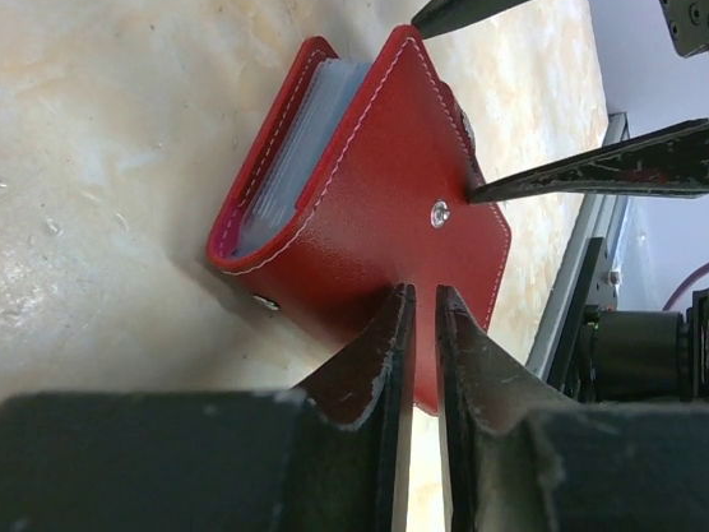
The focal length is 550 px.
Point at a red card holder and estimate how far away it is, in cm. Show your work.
Location: (385, 229)
Edges: (305, 331), (452, 94)
Span in pixels = sqrt((452 - 305)**2 + (331 - 94)**2) = 279 px
Actual span ~ 7.7 cm
Distance from the camera = focal length * actual span / span in pixels = 550 * 7.7 / 279 = 15.2 cm
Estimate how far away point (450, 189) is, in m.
0.164
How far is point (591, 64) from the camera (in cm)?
46.7
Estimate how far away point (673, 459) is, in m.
0.032
